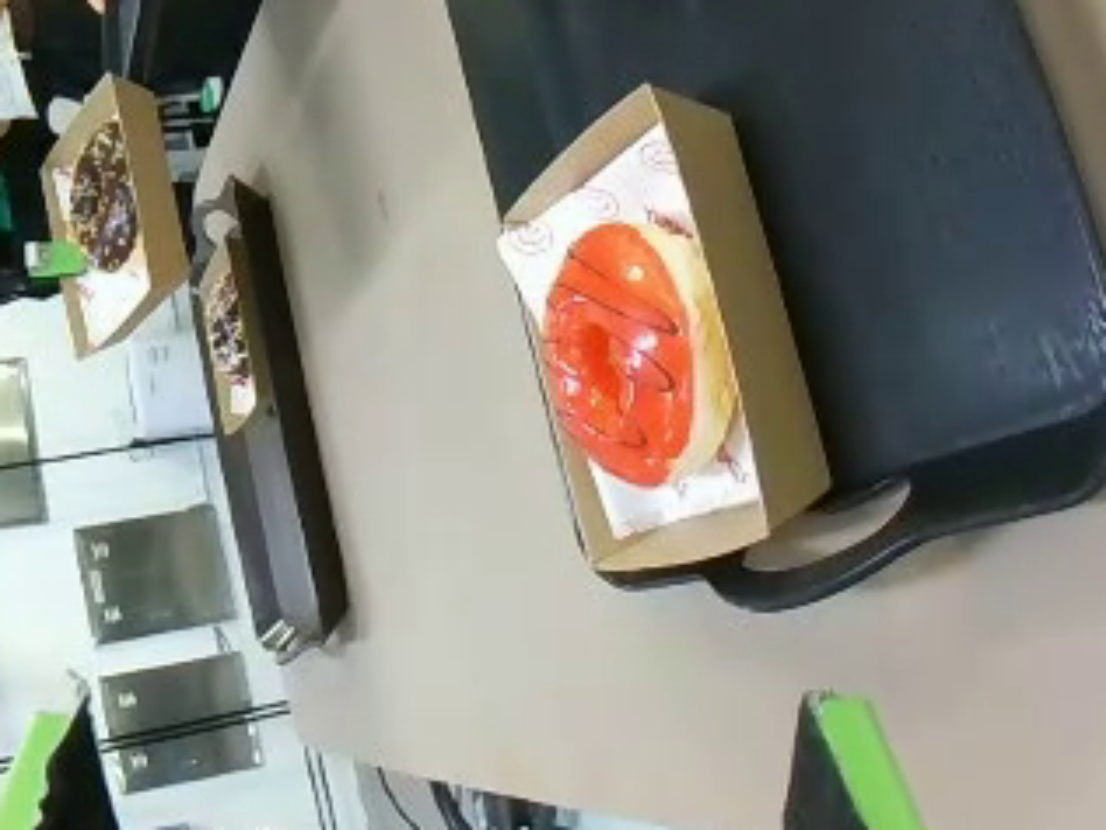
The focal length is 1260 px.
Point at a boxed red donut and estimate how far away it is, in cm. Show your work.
Position in the image: (638, 260)
Endpoints: (598, 122), (719, 554)
Span in pixels = sqrt((719 - 598)^2 + (554 - 122)^2) = 449 px
Real span ≈ 14.8 cm
Depth = focal length * real span / span in pixels = 1260 * 14.8 / 449 = 41.5 cm
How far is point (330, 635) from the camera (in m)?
1.023
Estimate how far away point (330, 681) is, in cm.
104.8
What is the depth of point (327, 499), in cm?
96.8
